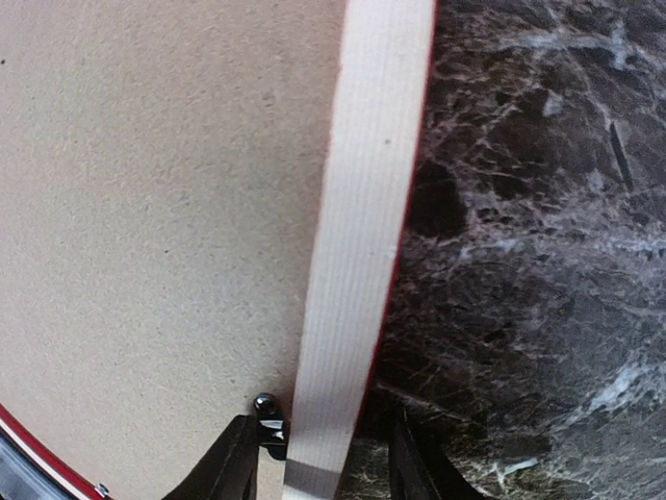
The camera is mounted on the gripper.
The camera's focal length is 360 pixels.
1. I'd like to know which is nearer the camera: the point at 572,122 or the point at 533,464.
It looks like the point at 572,122 is nearer.
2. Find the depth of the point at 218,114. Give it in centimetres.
Maybe 8.3 cm.
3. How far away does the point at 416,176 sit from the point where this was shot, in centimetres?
It's about 7.7 cm away.
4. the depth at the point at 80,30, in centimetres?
Depth: 8.7 cm.
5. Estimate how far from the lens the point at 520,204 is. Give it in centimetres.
I'd estimate 7.2 cm.
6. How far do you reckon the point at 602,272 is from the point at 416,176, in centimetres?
The distance is about 5.3 cm.
